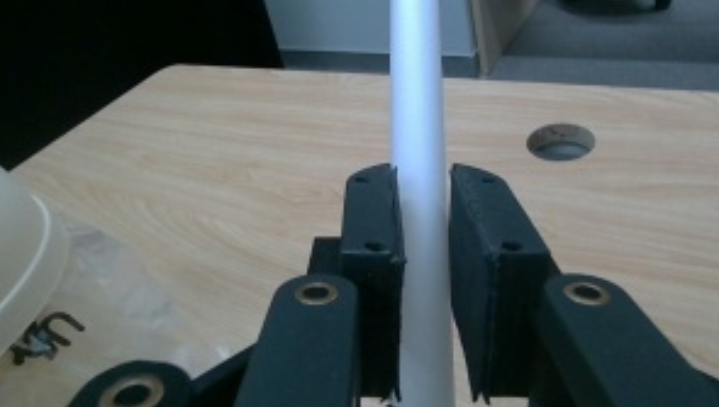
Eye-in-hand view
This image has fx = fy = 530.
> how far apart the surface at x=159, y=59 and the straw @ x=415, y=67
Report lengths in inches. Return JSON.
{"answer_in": 65.8}
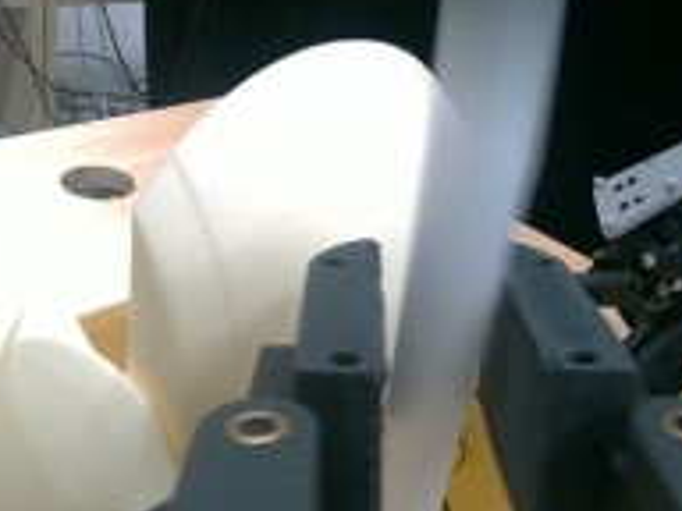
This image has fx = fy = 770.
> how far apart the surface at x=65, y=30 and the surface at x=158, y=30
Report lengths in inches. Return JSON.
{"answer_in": 16.6}
